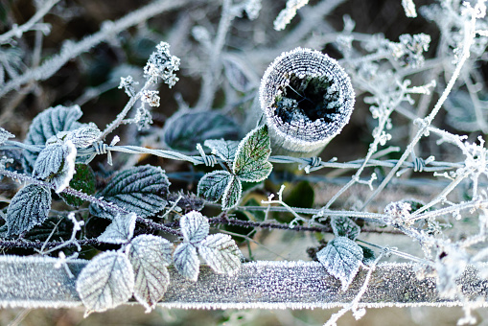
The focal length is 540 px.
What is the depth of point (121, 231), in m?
0.33
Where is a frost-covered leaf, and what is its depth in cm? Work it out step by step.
Location: (135, 192)
Endpoints: (90, 205), (169, 181)
Span in pixels = √((169 − 90)² + (205 − 181)²) = 83 px
Actual span ≈ 5.6 cm
Depth = focal length × actual span / span in pixels = 540 × 5.6 / 83 = 36.4 cm
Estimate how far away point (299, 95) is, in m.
0.35
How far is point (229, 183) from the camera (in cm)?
35.0
